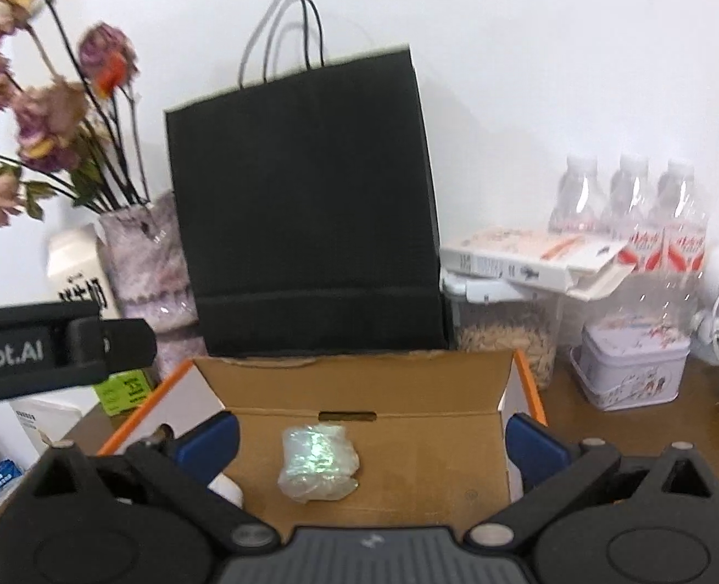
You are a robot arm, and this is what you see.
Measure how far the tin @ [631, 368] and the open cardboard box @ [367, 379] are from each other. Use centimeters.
24.5 centimeters
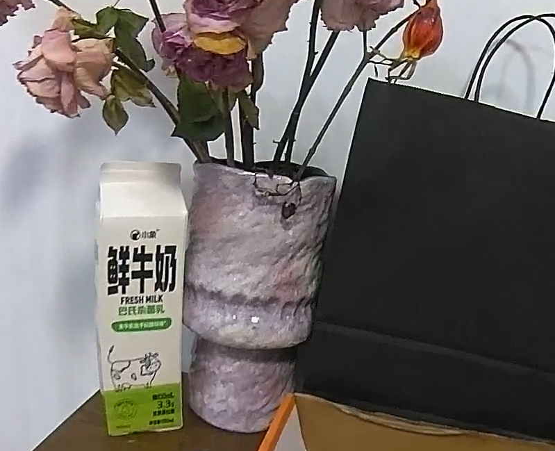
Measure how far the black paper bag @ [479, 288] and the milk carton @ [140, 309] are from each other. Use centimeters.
27.4 centimeters
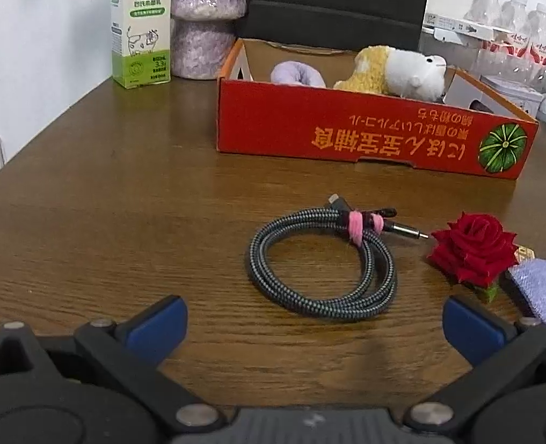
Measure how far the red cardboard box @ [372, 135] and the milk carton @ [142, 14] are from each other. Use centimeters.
35.7 centimeters
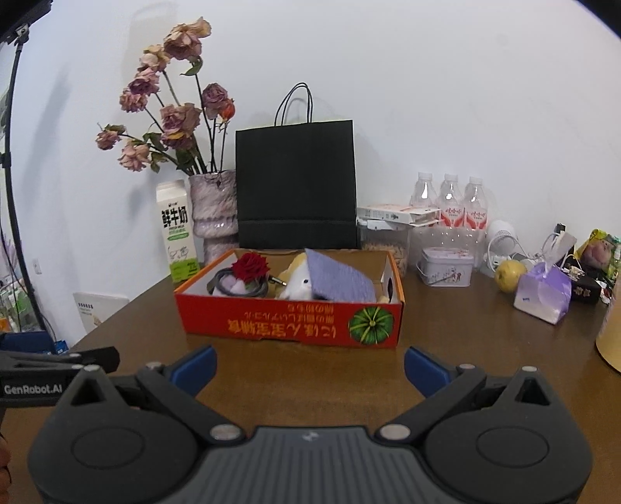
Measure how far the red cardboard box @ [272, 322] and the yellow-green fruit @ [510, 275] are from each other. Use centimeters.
45.2 centimeters
